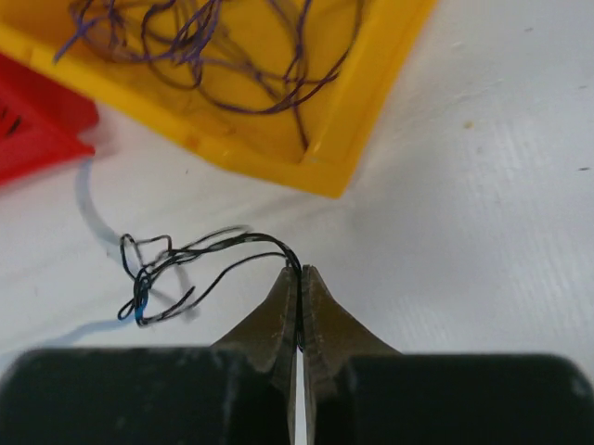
Question: Say which is more distant from the camera: point column 3, row 120 or point column 200, row 141.
Answer: point column 3, row 120

Question: Range to point column 254, row 276? Give it in metres. No need to be exact. Just the number.
Answer: 0.25

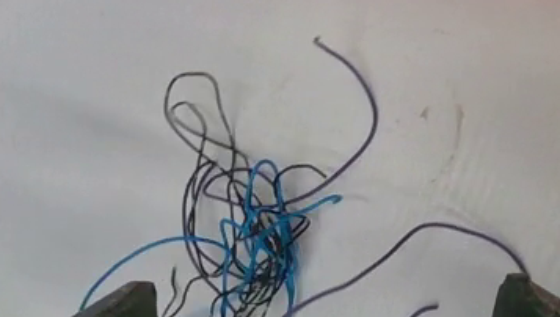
Question: Say which is more distant from the camera: point column 294, row 242 or point column 463, row 222.
Answer: point column 294, row 242

Question: Range to point column 40, row 102? Give it in metres. No need to be exact. Just the number.
Answer: 0.44

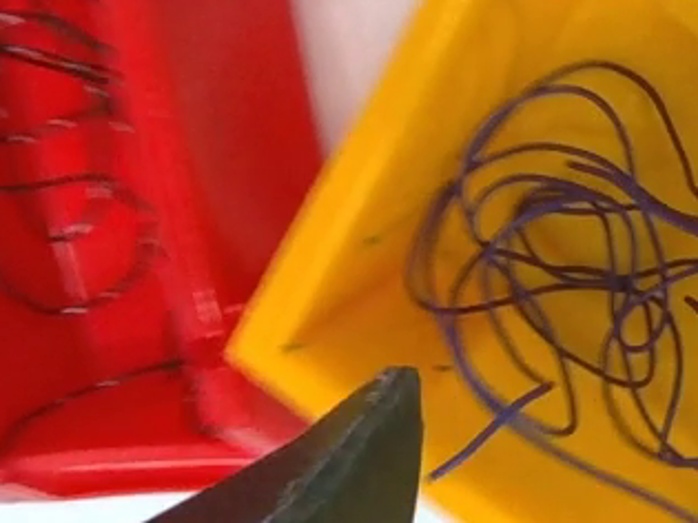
Question: Say which is more distant from the camera: point column 448, row 45 or point column 444, row 346.
Answer: point column 444, row 346

Question: Range to point column 320, row 346? Give it in metres. No need to be exact. Just the number.
Answer: 0.21

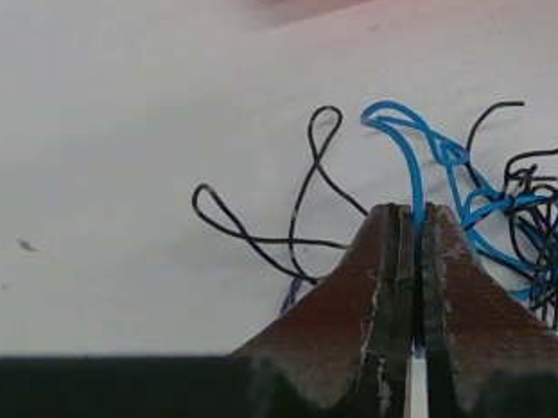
Question: Say which is more distant from the camera: point column 293, row 250 or point column 442, row 343.
Answer: point column 293, row 250

Question: Range to point column 72, row 269? Give it in metres. No need to be exact. Just the number.
Answer: 0.27

